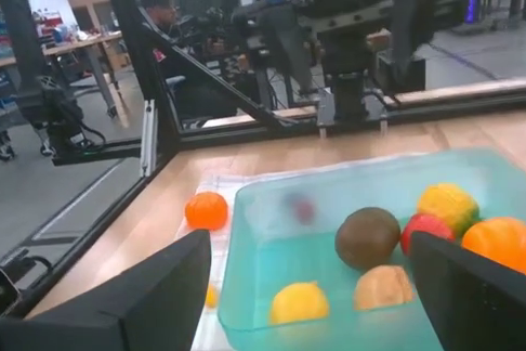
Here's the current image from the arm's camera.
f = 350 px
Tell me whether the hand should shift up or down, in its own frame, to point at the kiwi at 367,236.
Down
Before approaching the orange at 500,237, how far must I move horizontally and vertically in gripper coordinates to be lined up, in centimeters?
15.1 centimeters right and 6.7 centimeters down
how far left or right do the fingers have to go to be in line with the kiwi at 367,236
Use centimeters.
6.2 centimeters right
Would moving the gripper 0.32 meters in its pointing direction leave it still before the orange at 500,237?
No
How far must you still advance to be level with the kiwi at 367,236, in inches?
6.7 inches
